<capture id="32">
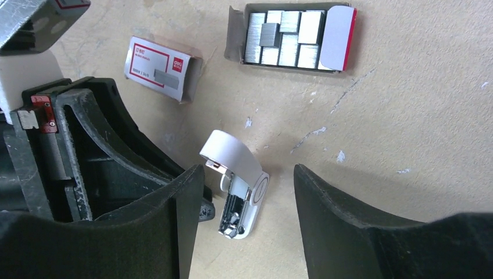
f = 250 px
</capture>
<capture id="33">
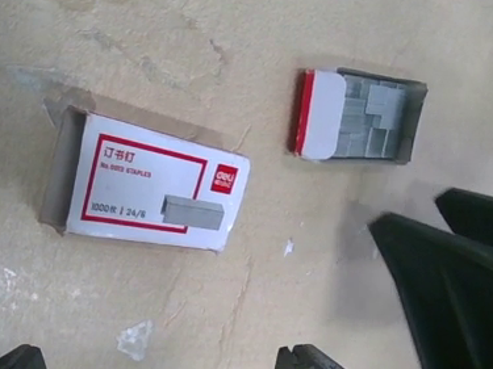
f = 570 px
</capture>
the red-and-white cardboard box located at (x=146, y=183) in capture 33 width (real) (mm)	36
